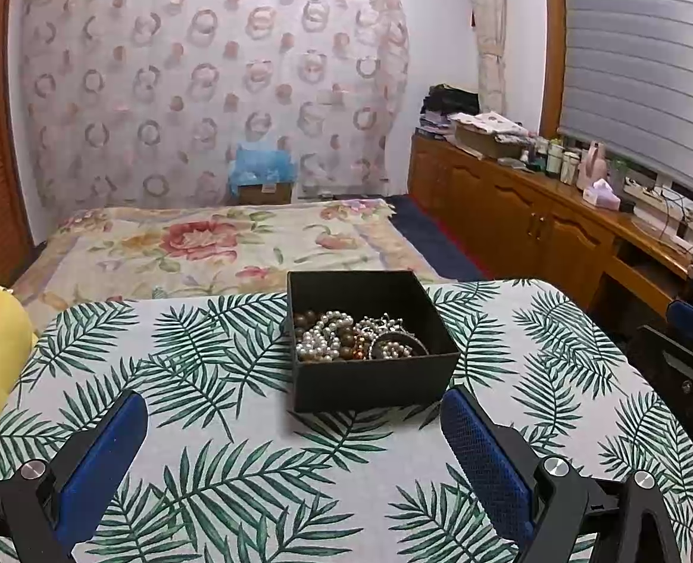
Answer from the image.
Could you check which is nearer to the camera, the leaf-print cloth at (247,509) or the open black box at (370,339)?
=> The leaf-print cloth is the nearer one.
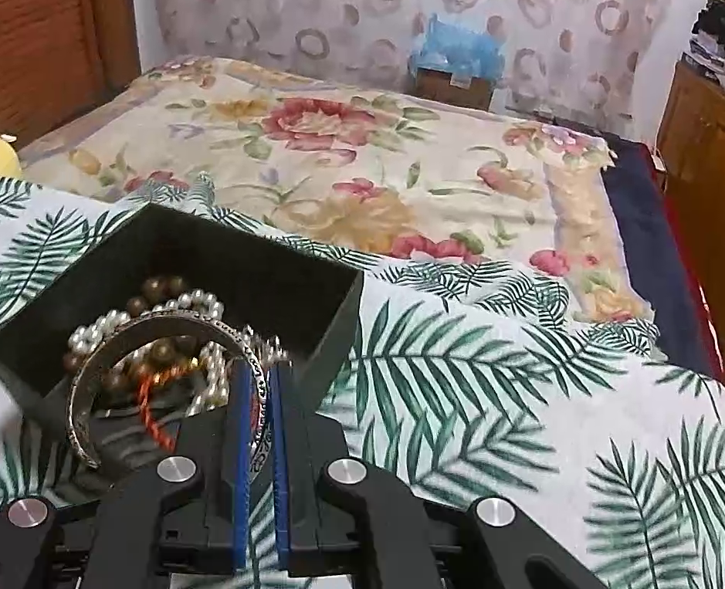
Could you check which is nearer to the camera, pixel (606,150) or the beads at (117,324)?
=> The beads at (117,324) is the nearer one.
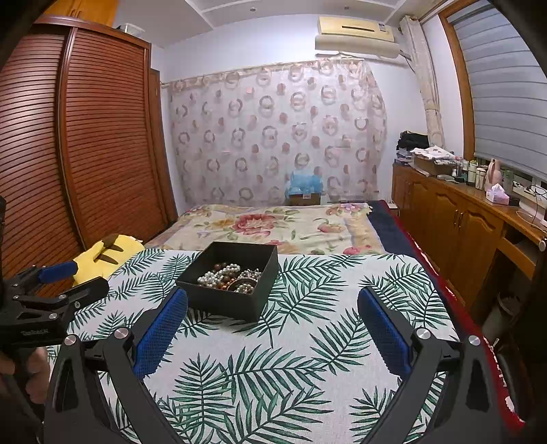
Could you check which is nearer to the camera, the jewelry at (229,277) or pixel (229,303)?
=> Pixel (229,303) is the nearer one.
